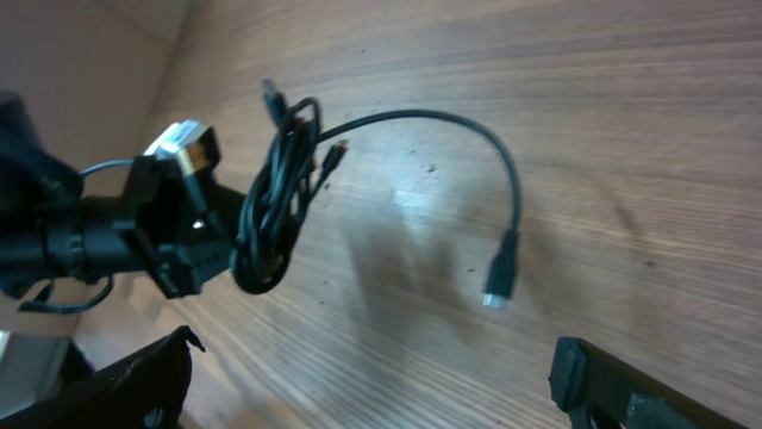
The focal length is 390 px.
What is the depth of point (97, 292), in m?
0.798
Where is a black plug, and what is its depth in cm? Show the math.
Position in the image: (498, 290)
Opposite edges: (494, 306), (513, 230)
Apparent span = √((513 − 494)² + (306 − 230)²) = 78 px
Actual span ≈ 6.3 cm
Distance from the camera = focal length × actual span ÷ apparent span = 390 × 6.3 ÷ 78 = 31.5 cm
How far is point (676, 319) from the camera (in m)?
0.239
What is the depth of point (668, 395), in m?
0.065
